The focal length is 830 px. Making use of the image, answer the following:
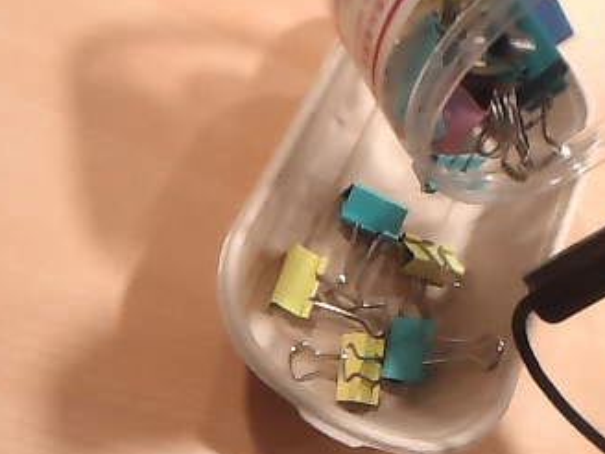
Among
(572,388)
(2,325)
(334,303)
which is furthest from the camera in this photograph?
(572,388)

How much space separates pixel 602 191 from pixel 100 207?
0.232 meters

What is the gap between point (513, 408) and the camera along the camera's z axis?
34.3cm

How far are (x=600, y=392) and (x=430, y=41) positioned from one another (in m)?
0.216

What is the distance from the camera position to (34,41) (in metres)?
0.321

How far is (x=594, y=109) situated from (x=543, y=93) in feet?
0.058

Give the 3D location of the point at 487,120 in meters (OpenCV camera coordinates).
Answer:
(0.053, -0.031, 0.237)

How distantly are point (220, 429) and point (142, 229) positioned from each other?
0.077m

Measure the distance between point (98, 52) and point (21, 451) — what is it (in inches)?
5.73

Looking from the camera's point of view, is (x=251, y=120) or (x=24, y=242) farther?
(x=251, y=120)

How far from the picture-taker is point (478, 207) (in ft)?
1.187

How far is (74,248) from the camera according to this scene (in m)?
0.304

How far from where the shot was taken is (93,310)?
11.79 inches

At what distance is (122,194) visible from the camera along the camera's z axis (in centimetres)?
31.5

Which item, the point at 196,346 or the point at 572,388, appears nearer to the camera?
the point at 196,346

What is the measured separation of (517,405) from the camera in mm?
344

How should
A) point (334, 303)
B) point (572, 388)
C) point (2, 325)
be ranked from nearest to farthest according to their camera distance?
point (2, 325), point (334, 303), point (572, 388)

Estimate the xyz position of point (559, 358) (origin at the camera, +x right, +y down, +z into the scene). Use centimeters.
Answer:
(11.3, 5.8, 35.8)

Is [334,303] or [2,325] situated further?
[334,303]

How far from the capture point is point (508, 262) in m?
0.324

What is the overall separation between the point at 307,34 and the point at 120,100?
85 millimetres

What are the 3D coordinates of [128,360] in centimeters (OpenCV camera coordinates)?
(-6.0, 4.7, 29.9)

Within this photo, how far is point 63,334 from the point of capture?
11.59 inches
